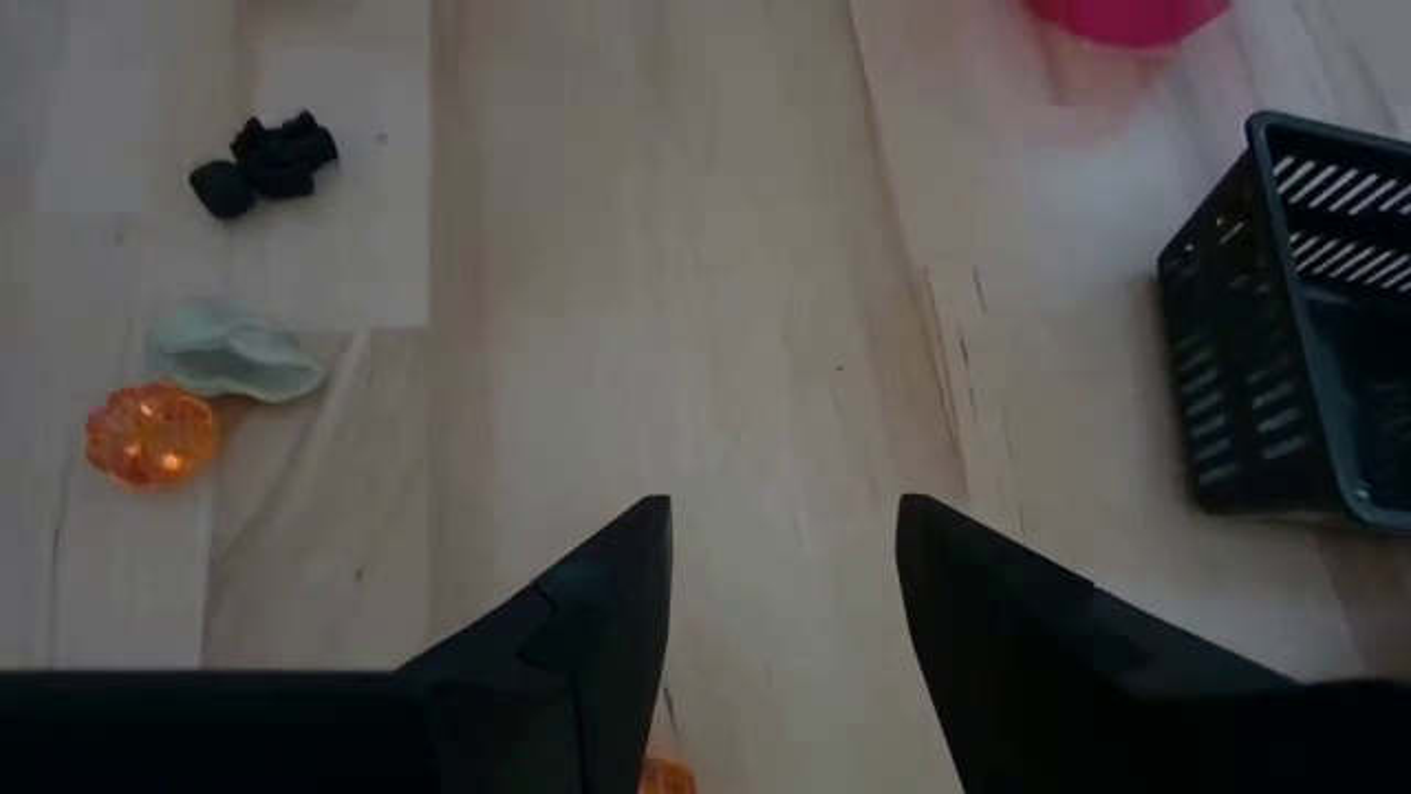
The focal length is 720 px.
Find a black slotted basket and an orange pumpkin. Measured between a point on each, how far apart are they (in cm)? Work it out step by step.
Black slotted basket: at (1286, 261), depth: about 17.7 cm
Orange pumpkin: at (155, 431), depth: about 15.4 cm
Gap across the image: about 26.7 cm
Depth gap = 17.7 - 15.4 = 2.3 cm
Distance = sqrt(gap across the image^2 + depth gap^2) = sqrt(26.7^2 + 2.3^2) = 26.8 cm
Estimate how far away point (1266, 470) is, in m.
0.179
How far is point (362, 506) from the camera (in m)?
0.166
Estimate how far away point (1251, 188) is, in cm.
18.8
